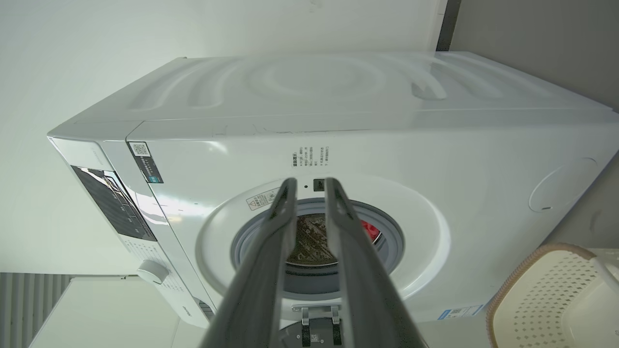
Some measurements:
Identify the one closer to the camera: the spot at pixel 496,151 or the spot at pixel 548,64.
The spot at pixel 496,151

Is distance camera to the spot at pixel 330,336 smaller than 100 cm? Yes or no?
Yes

Please tell me the depth of the spot at pixel 228,42 as seen from the camera.
Around 76.9 cm

Of the spot at pixel 105,134 and the spot at pixel 543,194, which has the smaller depth?
The spot at pixel 105,134

Quick check: how far is the spot at pixel 330,336 from the spot at pixel 486,120?
Around 55.7 cm

Using depth, how far is the spot at pixel 228,42 from the spot at pixel 496,151?
Around 79.1 cm

How far back from the lens is the spot at pixel 486,120?
Around 31.3 cm

